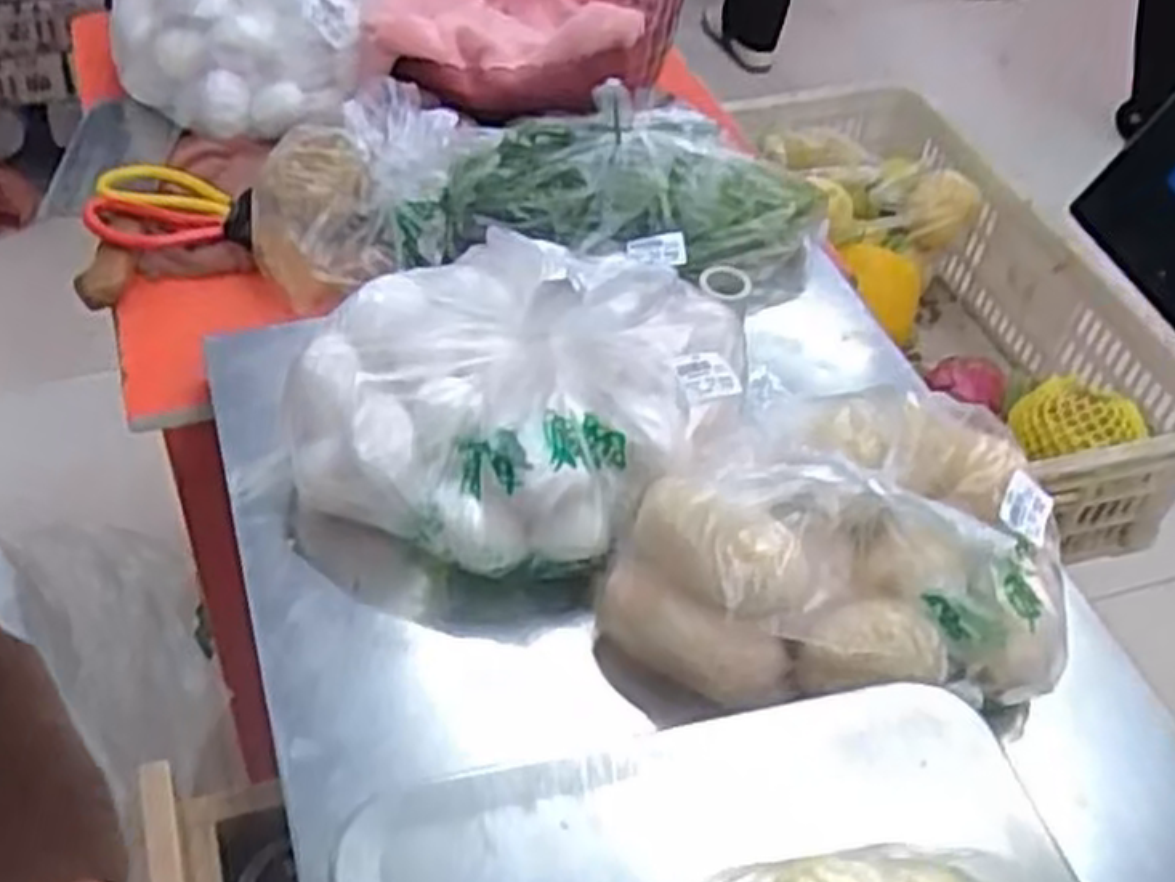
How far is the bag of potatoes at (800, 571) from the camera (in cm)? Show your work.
Endpoints: (596, 588), (1063, 585)
Real size ≈ 24.3 cm
Size in the image = √((1063 - 596)² + (588 - 585)²) = 467 px
Focal length ≈ 1200 px
Depth = focal length × real size / size in the image = 1200 × 24.3 / 467 = 62.4 cm
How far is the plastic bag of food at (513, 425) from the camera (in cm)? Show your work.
Endpoints: (285, 390), (741, 390)
Real size ≈ 27.0 cm
Size in the image = 741 - 285 = 456 px
Depth = focal length × real size / size in the image = 1200 × 27.0 / 456 = 71.1 cm
